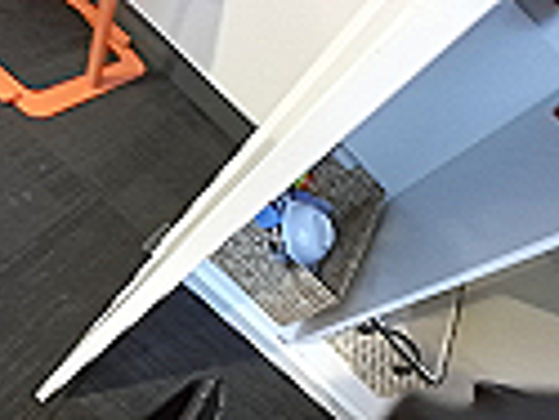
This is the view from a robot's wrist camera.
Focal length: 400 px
Need the closer of pixel (x=503, y=64) and the woven basket @ (x=351, y=247) to the camera.

Pixel (x=503, y=64).

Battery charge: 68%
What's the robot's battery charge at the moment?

68%

The woven basket @ (x=351, y=247) to pixel (x=503, y=64), how far?

50.5 cm.

Between pixel (x=190, y=185) and pixel (x=69, y=247), which is at greater depth?

Pixel (x=190, y=185).

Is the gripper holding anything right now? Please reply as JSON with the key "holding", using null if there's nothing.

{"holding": null}

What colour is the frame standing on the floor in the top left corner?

Bright orange

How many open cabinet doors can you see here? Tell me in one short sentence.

There is one open cabinet door.

